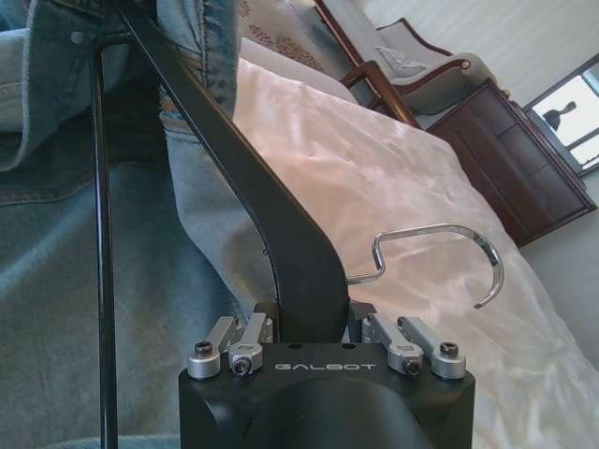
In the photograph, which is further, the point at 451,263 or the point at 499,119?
the point at 499,119

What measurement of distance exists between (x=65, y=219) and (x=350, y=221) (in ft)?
1.371

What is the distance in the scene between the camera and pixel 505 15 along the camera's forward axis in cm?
299.5

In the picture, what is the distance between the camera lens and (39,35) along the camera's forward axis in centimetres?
25.3

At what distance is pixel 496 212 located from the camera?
2691 mm

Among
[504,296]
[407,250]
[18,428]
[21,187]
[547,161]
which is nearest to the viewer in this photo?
[18,428]

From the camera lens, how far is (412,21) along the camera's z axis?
3.471 metres

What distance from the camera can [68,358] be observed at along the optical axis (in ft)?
0.824

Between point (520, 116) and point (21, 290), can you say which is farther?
point (520, 116)

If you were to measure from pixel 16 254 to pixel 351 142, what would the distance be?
0.692 meters

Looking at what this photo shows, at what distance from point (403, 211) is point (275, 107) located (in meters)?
0.348

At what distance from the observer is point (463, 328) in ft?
2.150

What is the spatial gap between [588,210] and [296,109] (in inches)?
100.25

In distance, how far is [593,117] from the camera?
266.5 centimetres

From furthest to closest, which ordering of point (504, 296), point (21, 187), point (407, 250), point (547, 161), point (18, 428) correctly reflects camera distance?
point (547, 161) > point (504, 296) > point (407, 250) > point (21, 187) > point (18, 428)

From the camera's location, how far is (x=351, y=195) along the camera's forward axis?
2.103 ft

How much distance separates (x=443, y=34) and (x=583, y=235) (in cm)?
208.7

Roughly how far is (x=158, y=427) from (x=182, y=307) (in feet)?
0.328

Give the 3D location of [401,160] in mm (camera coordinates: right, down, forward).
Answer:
(293, -183, 1003)

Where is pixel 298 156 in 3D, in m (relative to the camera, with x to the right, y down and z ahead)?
(0.005, -0.118, 0.612)

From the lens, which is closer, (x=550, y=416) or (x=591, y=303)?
(x=550, y=416)

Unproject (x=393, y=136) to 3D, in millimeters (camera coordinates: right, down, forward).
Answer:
(284, -263, 1055)

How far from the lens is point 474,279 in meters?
0.881
